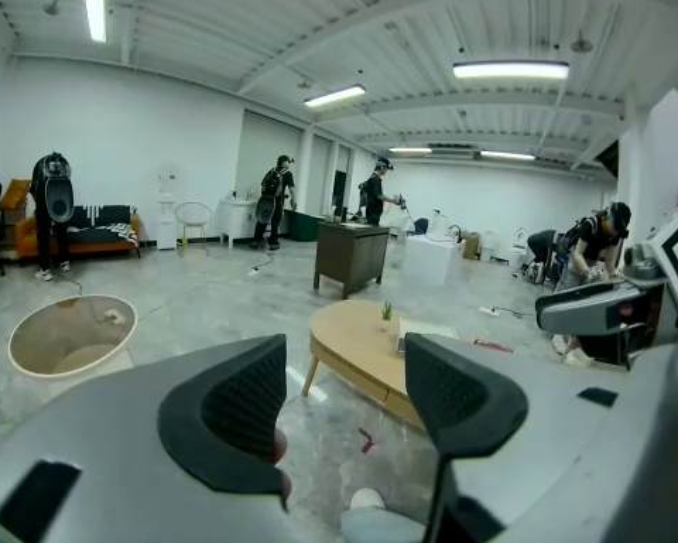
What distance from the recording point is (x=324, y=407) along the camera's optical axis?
40.33 inches

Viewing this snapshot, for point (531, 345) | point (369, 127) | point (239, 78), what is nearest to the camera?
point (531, 345)

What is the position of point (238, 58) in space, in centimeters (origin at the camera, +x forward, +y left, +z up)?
(192.4, 147.0, 287.6)

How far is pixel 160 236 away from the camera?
2673 millimetres

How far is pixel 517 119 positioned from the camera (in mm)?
2375

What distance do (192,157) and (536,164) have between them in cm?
704.2

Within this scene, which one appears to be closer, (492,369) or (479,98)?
(492,369)

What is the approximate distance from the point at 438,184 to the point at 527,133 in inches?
103.82

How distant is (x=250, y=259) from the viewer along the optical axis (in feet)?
9.79

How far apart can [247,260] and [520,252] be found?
18.735 ft

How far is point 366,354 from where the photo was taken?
816mm

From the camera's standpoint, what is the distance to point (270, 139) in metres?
3.70

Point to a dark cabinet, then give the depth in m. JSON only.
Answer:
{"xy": [349, 258], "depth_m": 2.031}

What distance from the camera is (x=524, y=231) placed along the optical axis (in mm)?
4156

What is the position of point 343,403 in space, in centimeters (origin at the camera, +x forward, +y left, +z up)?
(106.4, -2.2, -69.8)

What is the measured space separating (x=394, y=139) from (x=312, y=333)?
524.5 centimetres

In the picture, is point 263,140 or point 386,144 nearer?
point 263,140

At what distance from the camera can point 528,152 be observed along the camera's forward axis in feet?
10.29

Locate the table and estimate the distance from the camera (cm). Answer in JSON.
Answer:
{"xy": [358, 348], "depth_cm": 84.5}
